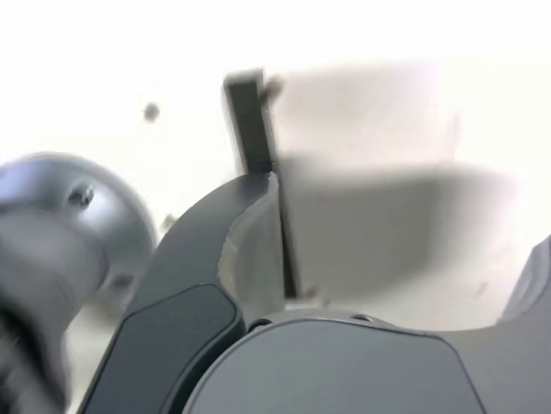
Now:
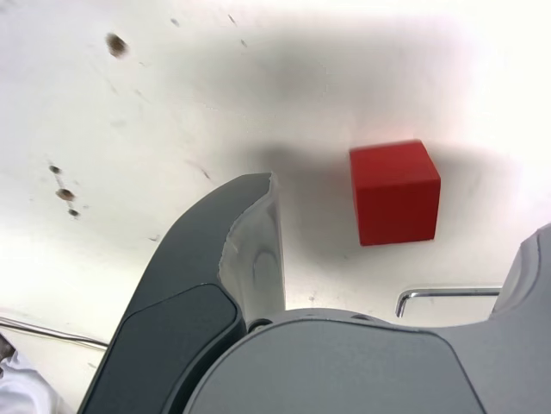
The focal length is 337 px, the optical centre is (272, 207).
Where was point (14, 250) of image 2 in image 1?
out of view
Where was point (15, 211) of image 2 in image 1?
out of view
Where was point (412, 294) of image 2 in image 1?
out of view
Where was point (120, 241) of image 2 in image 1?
out of view
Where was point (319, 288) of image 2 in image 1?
out of view
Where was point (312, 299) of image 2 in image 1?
out of view
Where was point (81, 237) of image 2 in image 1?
out of view
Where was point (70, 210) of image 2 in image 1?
out of view
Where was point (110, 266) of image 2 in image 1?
out of view
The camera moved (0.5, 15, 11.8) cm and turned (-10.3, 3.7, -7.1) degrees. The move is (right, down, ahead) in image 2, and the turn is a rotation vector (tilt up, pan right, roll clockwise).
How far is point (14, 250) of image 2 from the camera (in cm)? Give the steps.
Same point in image 1: out of view, so can't triangulate
Estimated depth ~ 27.5 cm
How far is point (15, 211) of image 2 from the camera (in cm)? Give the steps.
Same point in image 1: out of view, so can't triangulate
Estimated depth ~ 24.7 cm
